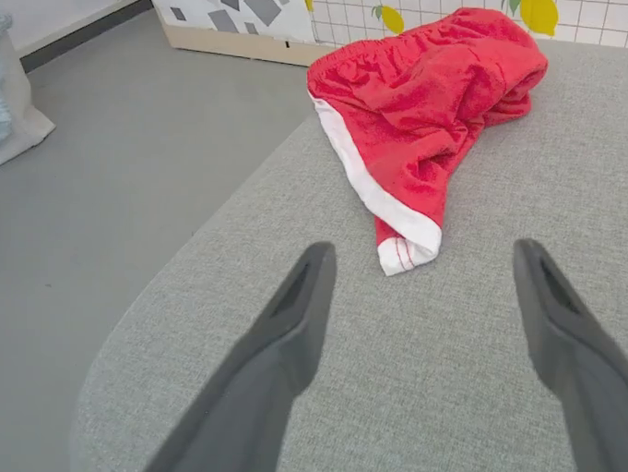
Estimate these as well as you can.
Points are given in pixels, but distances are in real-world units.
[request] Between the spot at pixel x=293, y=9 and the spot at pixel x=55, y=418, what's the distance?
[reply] Measured point to point, the spot at pixel x=293, y=9 and the spot at pixel x=55, y=418 are 100.5 centimetres apart.
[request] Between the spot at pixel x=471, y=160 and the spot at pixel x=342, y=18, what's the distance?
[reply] Measured point to point, the spot at pixel x=471, y=160 and the spot at pixel x=342, y=18 are 94.0 centimetres apart.
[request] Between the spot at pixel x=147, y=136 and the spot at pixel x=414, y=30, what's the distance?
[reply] Measured point to point, the spot at pixel x=147, y=136 and the spot at pixel x=414, y=30 are 93.8 centimetres apart.
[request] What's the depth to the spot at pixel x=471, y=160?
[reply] The range from the camera to the spot at pixel x=471, y=160 is 30.1 centimetres.
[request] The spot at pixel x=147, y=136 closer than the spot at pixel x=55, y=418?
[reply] No
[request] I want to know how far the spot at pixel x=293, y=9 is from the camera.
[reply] The depth of the spot at pixel x=293, y=9 is 116.7 centimetres.
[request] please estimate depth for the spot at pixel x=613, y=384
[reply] The depth of the spot at pixel x=613, y=384 is 6.0 centimetres.
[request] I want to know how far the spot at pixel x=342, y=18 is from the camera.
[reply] The distance between the camera and the spot at pixel x=342, y=18 comes out to 110.4 centimetres.
